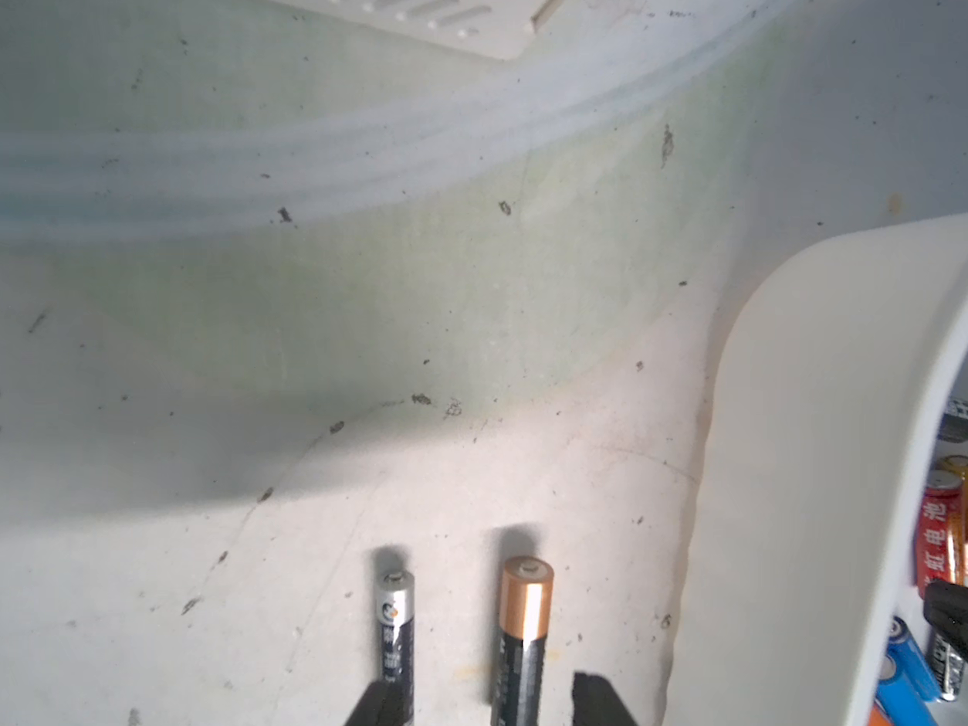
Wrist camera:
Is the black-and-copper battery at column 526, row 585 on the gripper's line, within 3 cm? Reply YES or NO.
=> YES
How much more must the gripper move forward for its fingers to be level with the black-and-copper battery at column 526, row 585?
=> Around 38 mm
